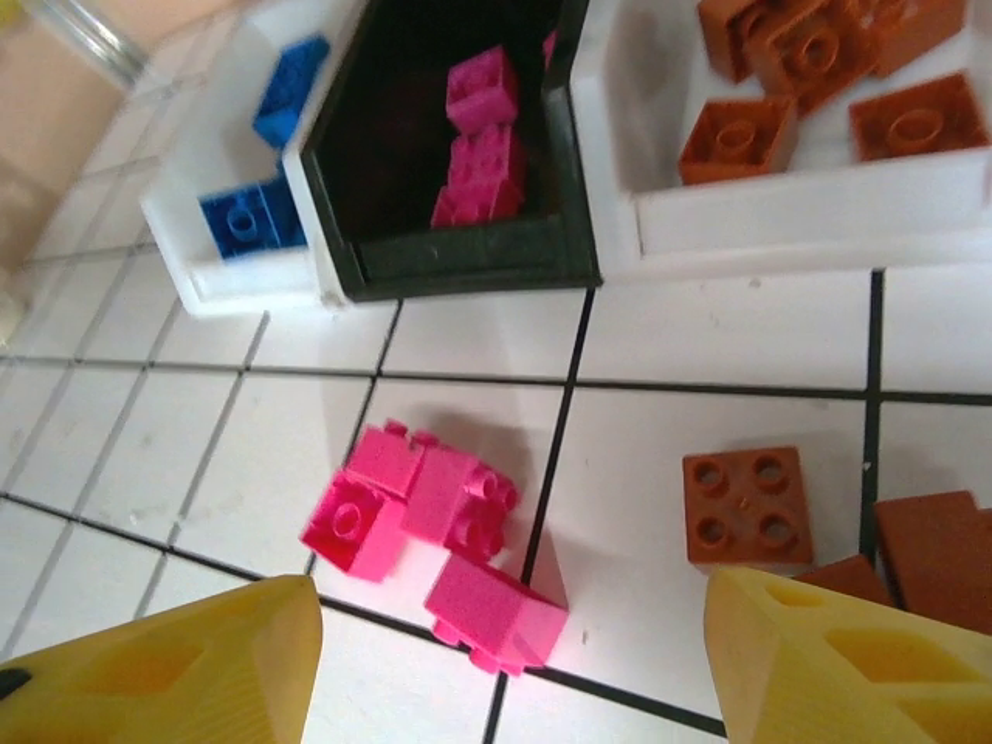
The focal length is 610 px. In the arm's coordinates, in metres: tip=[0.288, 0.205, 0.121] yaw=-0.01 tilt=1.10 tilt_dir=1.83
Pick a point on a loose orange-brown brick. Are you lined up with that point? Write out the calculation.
Loose orange-brown brick: at (750, 504)
Where the gripper would land if it went straight down: (687, 677)
Offset right in the image ≈ 0.030 m
Offset up in the image ≈ 0.039 m
Image right, in the arm's axes = (cos(yaw), sin(yaw)) = (cos(-0.01), sin(-0.01)) = (1.000, -0.010)
Image up, in the arm's axes = (-sin(yaw), cos(yaw)) = (0.010, 1.000)
Move = offset right × image right + offset up × image up = 0.030 × (1.000, -0.010) + 0.039 × (0.010, 1.000) = (0.030, 0.039) m
Goal = tip + move = (0.288, 0.205) + (0.030, 0.039) = (0.318, 0.244) m
Distance to move = √(0.030² + 0.039²) = 0.049 m
Lined up (within 0.02 m)? 0.049 ≥ 0.02, so no
